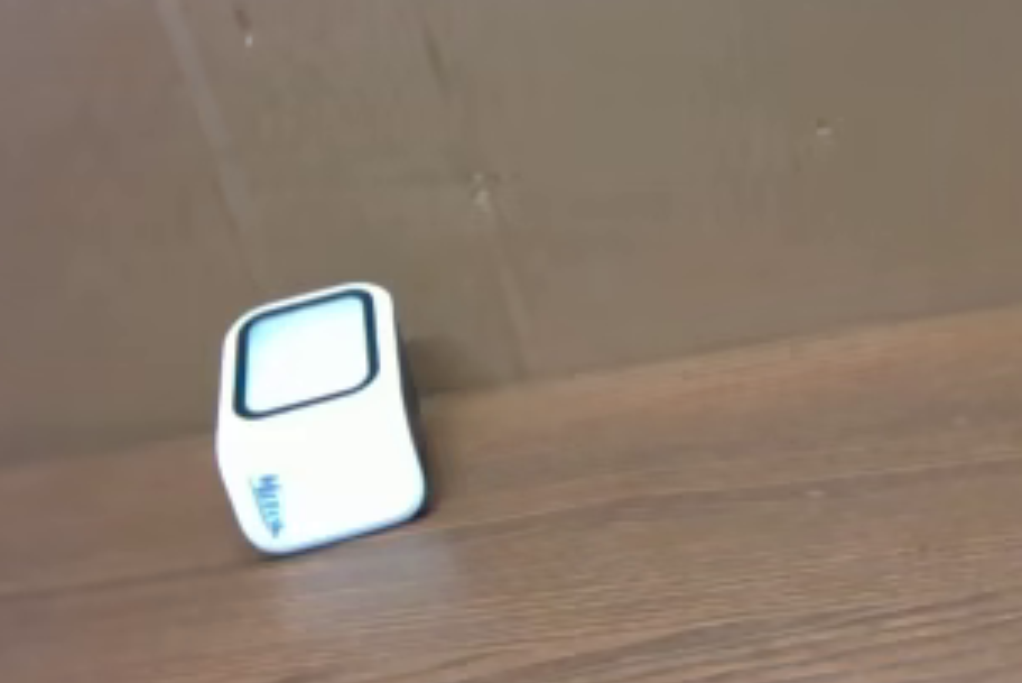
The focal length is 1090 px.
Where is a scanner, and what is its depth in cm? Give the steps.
Location: (317, 418)
Endpoints: (216, 439), (411, 401)
Size in pixels = sqrt((411 - 216)^2 + (439 - 401)^2) = 199 px
Physical size ≈ 9.4 cm
Distance from the camera = focal length * physical size / size in pixels = 1090 * 9.4 / 199 = 51.5 cm
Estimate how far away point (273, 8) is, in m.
0.587
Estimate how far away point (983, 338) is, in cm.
59.1
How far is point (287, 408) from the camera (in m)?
0.525
